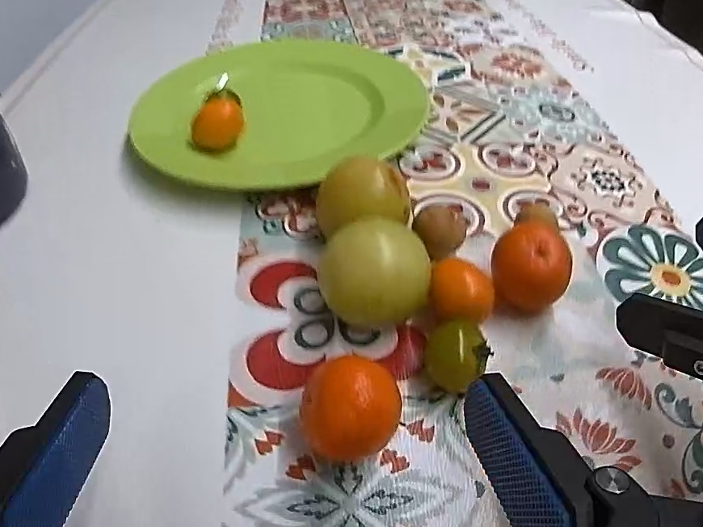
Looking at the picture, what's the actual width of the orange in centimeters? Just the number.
3.7
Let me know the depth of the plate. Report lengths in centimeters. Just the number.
36.1
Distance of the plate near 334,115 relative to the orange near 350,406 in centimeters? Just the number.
24.8
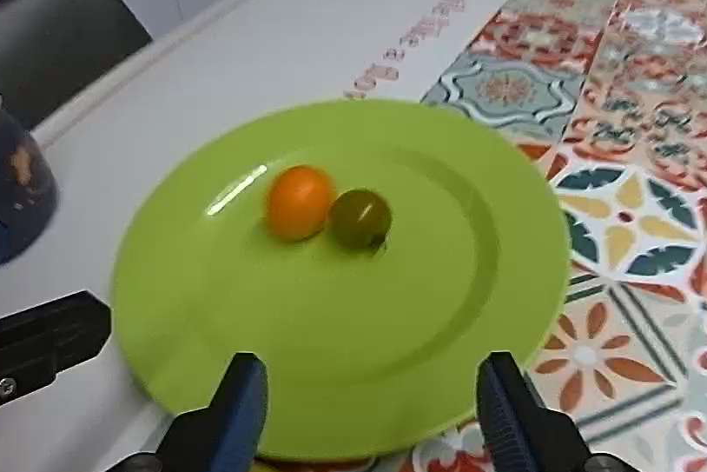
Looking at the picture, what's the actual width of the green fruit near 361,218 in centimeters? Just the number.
3.0
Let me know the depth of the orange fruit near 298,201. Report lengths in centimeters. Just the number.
26.3
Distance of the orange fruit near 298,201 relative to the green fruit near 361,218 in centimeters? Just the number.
3.4
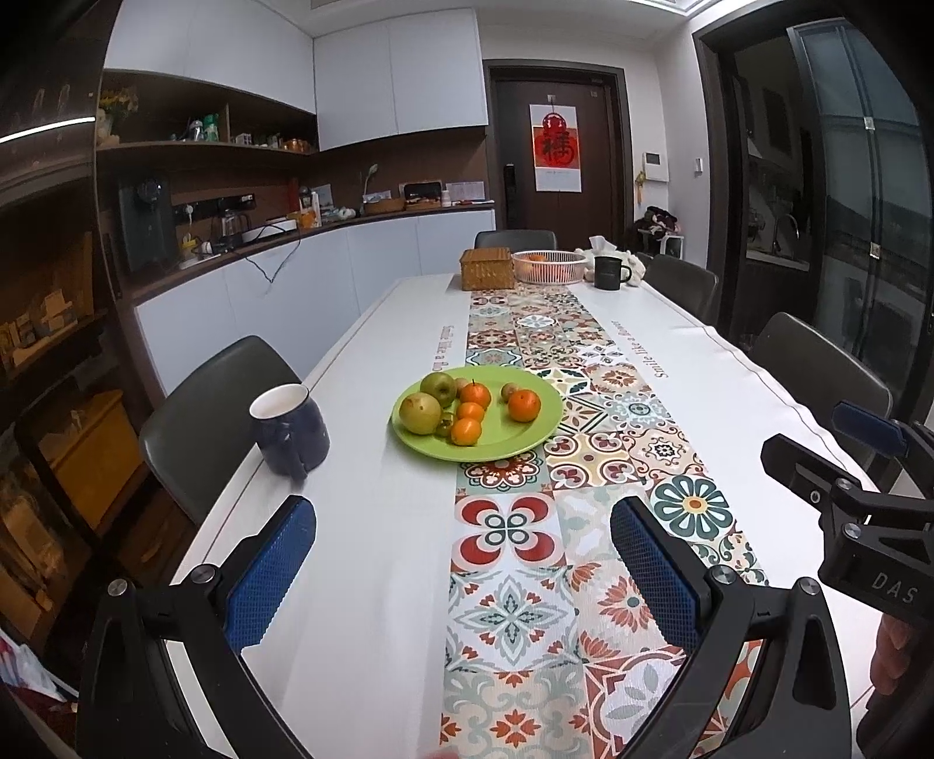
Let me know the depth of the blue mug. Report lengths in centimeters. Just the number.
36.8
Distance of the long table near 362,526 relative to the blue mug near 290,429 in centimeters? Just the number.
13.6
